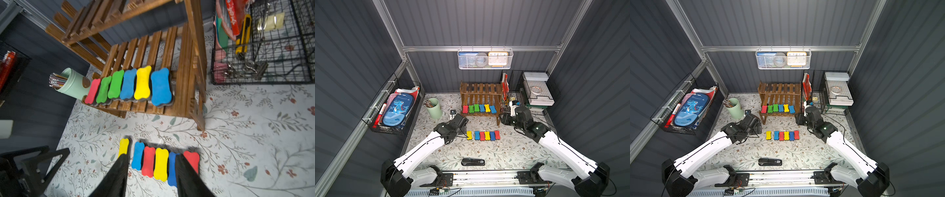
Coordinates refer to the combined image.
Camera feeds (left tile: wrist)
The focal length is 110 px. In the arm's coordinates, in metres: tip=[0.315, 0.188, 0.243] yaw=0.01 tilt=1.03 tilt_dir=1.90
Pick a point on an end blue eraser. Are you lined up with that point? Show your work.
End blue eraser: at (161, 86)
Going straight down, the gripper lands at: (194, 160)
Offset right in the image ≈ -0.019 m
Offset up in the image ≈ 0.113 m
Image right, in the arm's axes = (cos(yaw), sin(yaw)) = (cos(0.01), sin(0.01)) = (1.000, 0.010)
Image up, in the arm's axes = (-sin(yaw), cos(yaw)) = (-0.010, 1.000)
Move = offset right × image right + offset up × image up = -0.019 × (1.000, 0.010) + 0.113 × (-0.010, 1.000) = (-0.020, 0.113) m
Target = tip + move = (0.315, 0.188) + (-0.020, 0.113) = (0.295, 0.301) m
Length of the move = √((-0.020)² + 0.113²) = 0.115 m
Lined up (within 0.02 m)? 0.115 ≥ 0.02, so no
